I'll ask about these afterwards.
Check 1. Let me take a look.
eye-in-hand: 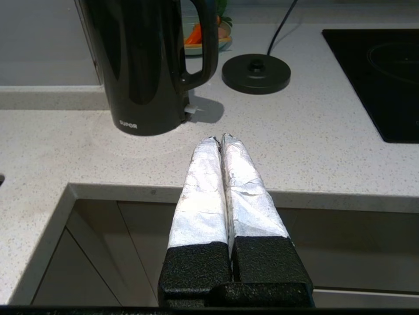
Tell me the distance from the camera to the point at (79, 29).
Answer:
That's 43.2 centimeters.
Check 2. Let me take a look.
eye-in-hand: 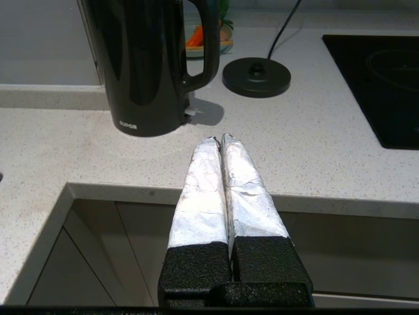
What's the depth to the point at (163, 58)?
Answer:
Somewhere near 39.5 centimeters.
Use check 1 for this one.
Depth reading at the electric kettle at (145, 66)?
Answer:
The electric kettle at (145, 66) sits about 39.2 centimeters away.
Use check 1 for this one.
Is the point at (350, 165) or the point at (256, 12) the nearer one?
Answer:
The point at (350, 165) is closer to the camera.
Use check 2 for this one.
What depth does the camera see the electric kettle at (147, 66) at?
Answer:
39.2 centimeters.
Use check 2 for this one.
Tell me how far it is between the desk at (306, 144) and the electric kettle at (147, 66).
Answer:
Approximately 27.9 centimeters.
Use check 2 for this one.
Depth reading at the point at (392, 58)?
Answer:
Approximately 67.2 centimeters.
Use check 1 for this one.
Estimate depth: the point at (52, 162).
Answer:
43.2 centimeters from the camera.
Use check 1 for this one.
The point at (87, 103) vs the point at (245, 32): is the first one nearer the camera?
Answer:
Yes.
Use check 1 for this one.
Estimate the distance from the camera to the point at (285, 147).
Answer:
The camera is 45.8 centimeters from the point at (285, 147).
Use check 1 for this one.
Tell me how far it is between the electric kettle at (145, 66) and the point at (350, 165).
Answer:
Around 33.3 centimeters, point to point.
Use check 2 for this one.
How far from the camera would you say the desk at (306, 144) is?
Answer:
It's about 47.1 centimeters away.
